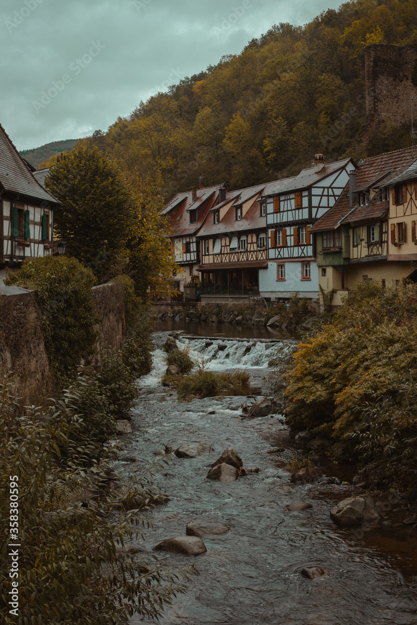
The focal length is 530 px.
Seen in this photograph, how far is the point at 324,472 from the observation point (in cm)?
900

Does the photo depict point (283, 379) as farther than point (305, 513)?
Yes

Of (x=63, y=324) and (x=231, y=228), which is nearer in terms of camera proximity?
(x=63, y=324)

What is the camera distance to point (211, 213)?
48.3m

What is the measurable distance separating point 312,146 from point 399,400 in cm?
5007

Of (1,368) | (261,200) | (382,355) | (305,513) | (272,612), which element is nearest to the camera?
(272,612)

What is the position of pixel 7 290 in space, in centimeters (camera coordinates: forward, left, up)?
(805, 307, 34)

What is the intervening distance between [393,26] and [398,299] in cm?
5223

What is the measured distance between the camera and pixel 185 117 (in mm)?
78812

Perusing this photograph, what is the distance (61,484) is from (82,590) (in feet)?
2.80

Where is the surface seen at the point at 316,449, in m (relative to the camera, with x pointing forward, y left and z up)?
(9.90, -2.03, -2.59)

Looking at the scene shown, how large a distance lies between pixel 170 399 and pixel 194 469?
19.5ft

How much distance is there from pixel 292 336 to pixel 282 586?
22536mm

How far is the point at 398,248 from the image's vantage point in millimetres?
26953

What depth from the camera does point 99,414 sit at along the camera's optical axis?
9523 millimetres

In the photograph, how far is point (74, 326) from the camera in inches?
411

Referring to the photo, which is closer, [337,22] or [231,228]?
[231,228]

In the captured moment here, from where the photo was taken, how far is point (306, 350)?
11.3m

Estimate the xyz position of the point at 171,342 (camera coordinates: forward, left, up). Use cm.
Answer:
(2398, 168, -138)

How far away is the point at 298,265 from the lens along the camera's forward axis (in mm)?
36531

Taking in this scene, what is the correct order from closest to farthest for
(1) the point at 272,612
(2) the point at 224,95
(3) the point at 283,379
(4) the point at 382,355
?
1. (1) the point at 272,612
2. (4) the point at 382,355
3. (3) the point at 283,379
4. (2) the point at 224,95

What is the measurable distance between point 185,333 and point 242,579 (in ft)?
84.2

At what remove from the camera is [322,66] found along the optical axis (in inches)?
2286
